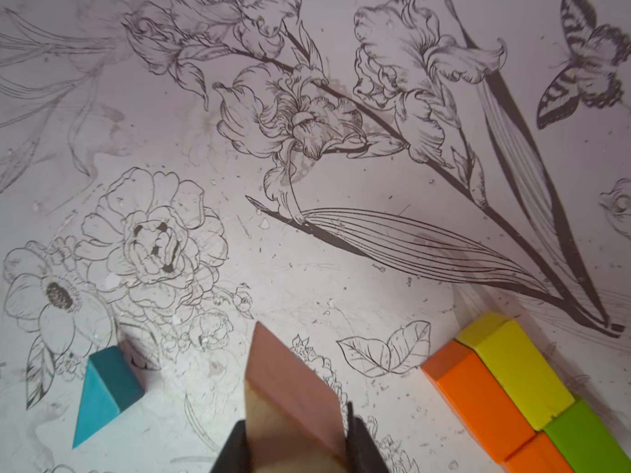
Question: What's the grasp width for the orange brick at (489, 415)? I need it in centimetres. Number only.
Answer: 3.1

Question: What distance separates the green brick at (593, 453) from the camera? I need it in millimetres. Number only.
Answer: 184

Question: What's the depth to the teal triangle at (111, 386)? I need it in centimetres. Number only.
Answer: 20.2

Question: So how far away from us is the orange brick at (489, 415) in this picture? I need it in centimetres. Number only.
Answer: 18.7

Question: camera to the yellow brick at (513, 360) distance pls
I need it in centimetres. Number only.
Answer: 18.7

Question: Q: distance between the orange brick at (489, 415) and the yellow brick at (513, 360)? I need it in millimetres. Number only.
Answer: 34

